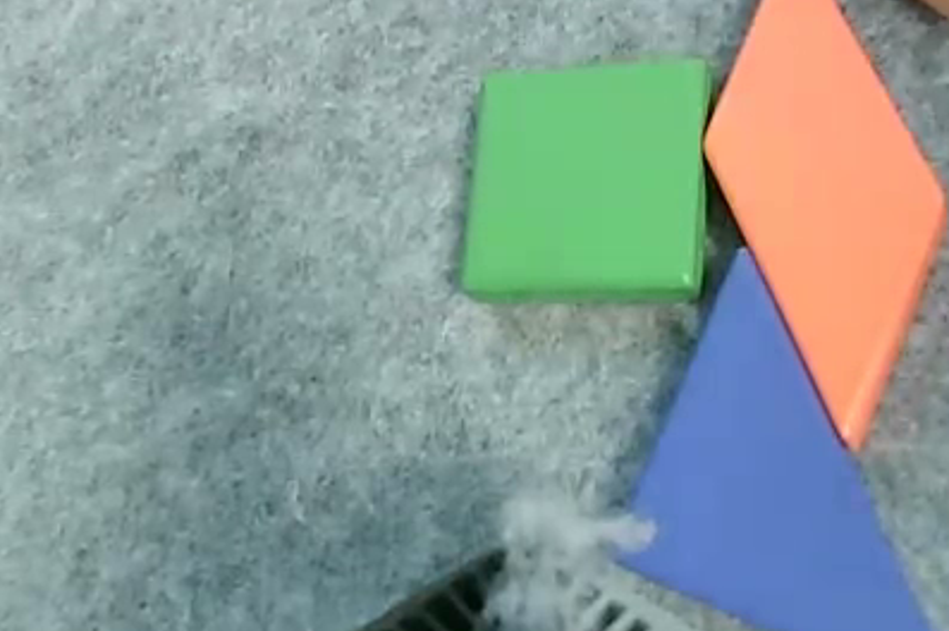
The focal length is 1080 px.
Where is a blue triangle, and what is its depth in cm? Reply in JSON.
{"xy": [751, 495], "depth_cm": 14.1}
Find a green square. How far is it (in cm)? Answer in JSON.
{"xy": [589, 190], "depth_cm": 15.9}
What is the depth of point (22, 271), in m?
0.21
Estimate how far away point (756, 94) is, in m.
0.15
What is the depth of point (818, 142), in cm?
14.8
